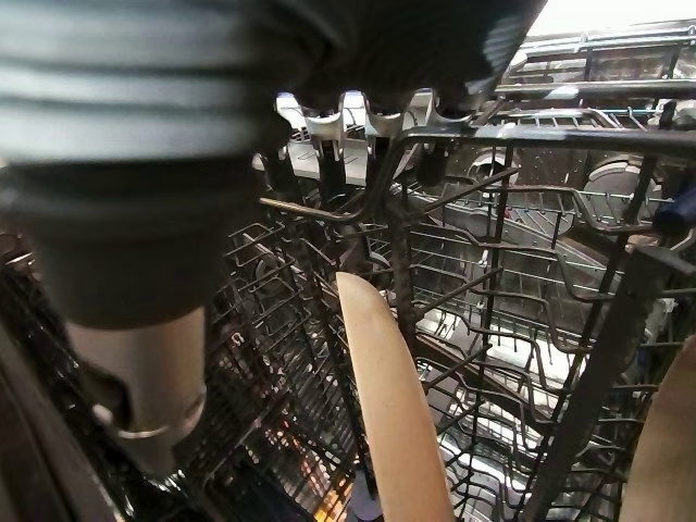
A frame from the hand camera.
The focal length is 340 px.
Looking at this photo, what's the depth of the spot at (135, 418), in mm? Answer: about 77 mm
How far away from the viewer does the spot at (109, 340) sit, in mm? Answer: about 65 mm
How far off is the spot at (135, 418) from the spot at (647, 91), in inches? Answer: about 10.3 in
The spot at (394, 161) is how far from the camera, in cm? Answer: about 12.1 cm
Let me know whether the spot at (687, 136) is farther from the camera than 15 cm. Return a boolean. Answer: false
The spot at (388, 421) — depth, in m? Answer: about 0.127 m
